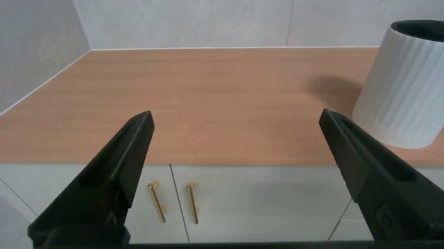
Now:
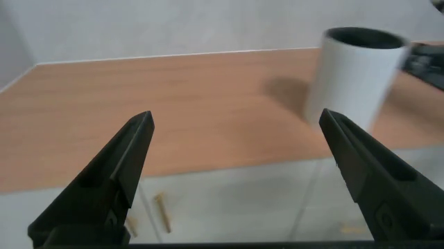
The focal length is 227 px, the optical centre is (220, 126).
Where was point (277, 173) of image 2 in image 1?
[314, 178]
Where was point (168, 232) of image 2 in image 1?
[196, 222]
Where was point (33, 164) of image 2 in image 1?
[78, 140]
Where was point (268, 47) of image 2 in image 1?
[315, 44]
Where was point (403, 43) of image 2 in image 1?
out of view
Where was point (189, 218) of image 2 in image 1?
[216, 212]
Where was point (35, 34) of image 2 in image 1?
[92, 23]
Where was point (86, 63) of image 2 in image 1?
[133, 52]
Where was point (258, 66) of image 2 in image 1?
[303, 63]
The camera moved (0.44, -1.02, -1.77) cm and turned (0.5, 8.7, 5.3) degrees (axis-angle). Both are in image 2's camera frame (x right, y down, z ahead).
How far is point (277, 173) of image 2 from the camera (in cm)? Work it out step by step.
Same point in image 1: (314, 178)
Lens distortion: small
Corrected for the turn = (314, 178) rotated by (-0.5, -8.7, -5.3) degrees = (280, 170)
Disparity in x = 280 - 277 = 3 px, too small to triangulate
Estimated depth ≈ 49.3 cm
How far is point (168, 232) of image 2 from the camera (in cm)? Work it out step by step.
Same point in image 1: (196, 222)
Lens distortion: small
Corrected for the turn = (196, 222) rotated by (-0.5, -8.7, -5.3) degrees = (170, 230)
Disparity in x = 170 - 168 = 2 px, too small to triangulate
Estimated depth ≈ 60.0 cm
